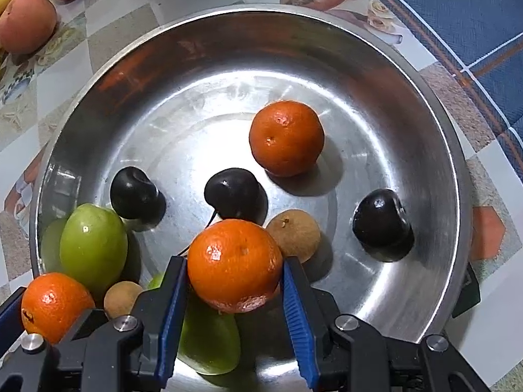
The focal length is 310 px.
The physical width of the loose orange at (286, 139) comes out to 3.6cm.
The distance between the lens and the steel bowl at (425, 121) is 12.2cm.
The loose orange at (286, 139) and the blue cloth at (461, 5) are 19.8cm apart.
